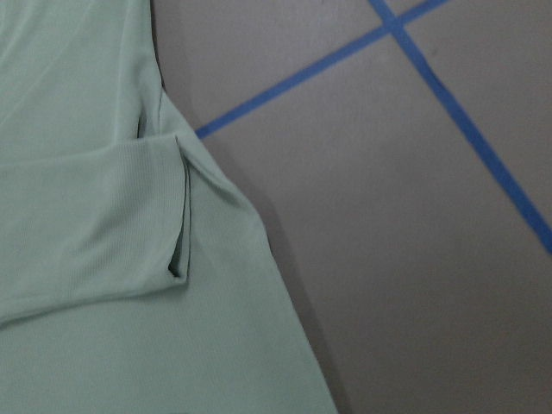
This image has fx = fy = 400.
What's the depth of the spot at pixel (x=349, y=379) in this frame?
around 0.243 meters

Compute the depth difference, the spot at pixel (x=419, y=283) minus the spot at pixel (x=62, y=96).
around -0.112 meters

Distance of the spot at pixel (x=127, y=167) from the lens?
around 0.314 meters

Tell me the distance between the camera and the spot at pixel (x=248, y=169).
around 0.293 meters

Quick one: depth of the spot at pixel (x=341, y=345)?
around 0.249 meters

